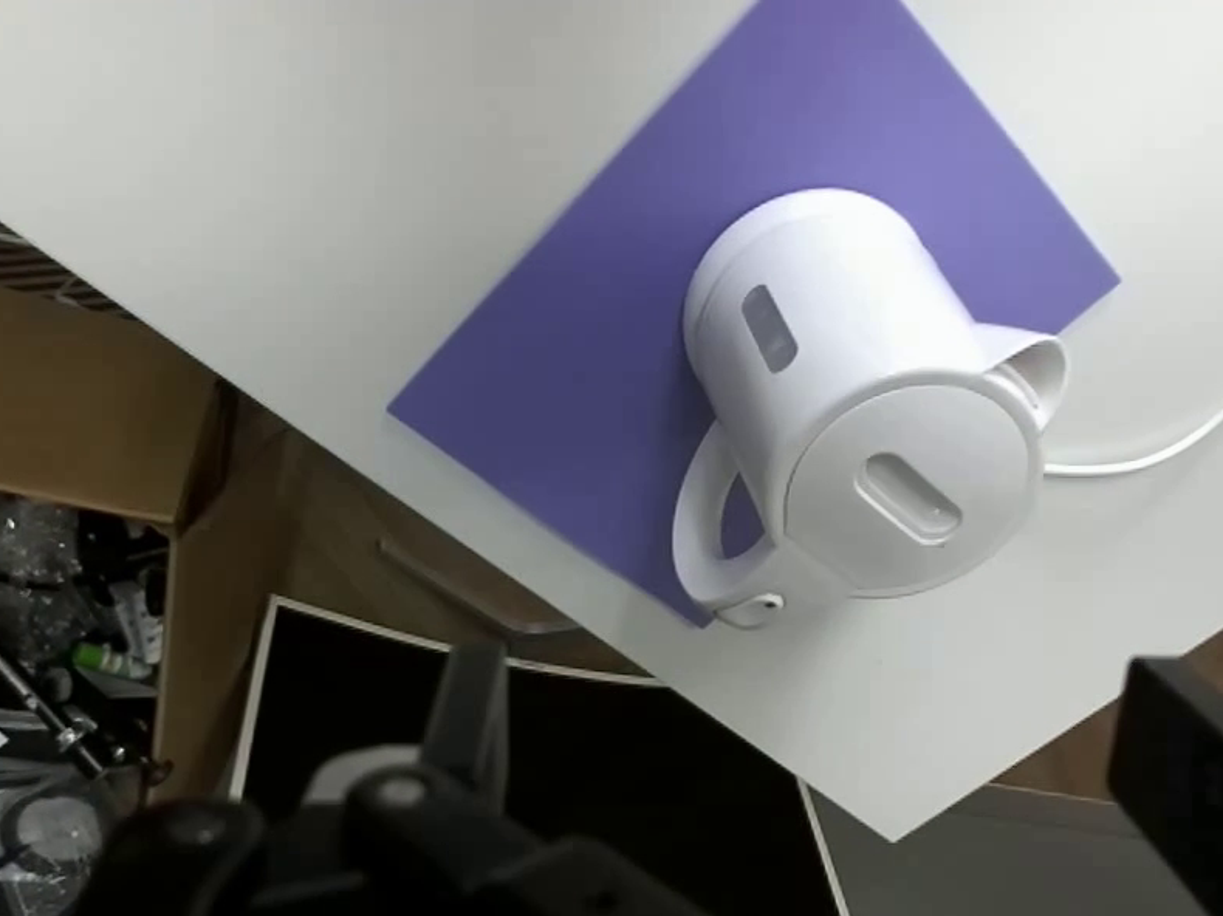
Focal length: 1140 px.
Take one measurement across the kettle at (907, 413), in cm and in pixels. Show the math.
Physical span ≈ 15.3 cm
Edges: (713, 404), (1047, 421)
Span in pixels = √((1047 − 713)² + (421 − 404)²) = 334 px
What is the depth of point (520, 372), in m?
0.63
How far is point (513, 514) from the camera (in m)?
0.68
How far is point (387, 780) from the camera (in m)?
0.12
